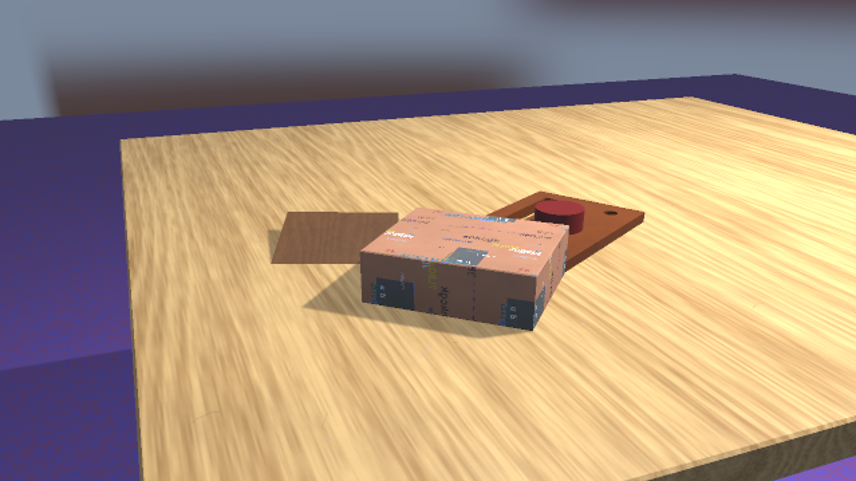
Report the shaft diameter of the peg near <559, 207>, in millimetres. roughly 44 millimeters
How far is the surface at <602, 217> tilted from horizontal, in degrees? roughly 2 degrees
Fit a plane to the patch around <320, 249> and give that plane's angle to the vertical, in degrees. roughly 78 degrees
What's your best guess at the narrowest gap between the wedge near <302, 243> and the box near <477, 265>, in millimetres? roughly 8 millimeters
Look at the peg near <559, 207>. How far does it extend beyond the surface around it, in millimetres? roughly 18 millimeters
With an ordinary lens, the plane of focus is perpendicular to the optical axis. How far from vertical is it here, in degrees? roughly 20 degrees
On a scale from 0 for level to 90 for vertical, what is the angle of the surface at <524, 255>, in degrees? roughly 0 degrees
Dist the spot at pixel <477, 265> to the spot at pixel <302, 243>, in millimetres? roughly 199 millimeters
